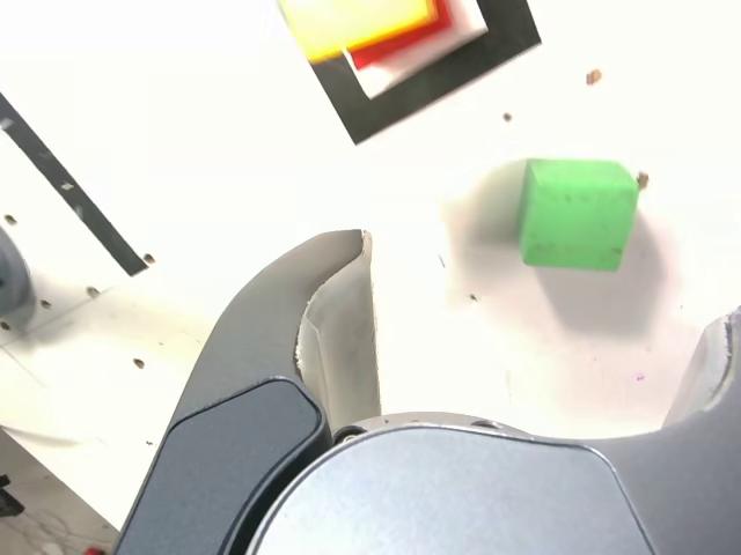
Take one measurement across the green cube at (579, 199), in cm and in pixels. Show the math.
Real span ≈ 5.0 cm
Opposite edges: (574, 267), (582, 161)
Span in pixels = sqrt((582 - 574)^2 + (267 - 161)^2) = 106 px
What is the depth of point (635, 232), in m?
0.23
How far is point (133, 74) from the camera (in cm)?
24.0
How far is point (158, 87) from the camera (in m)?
0.24
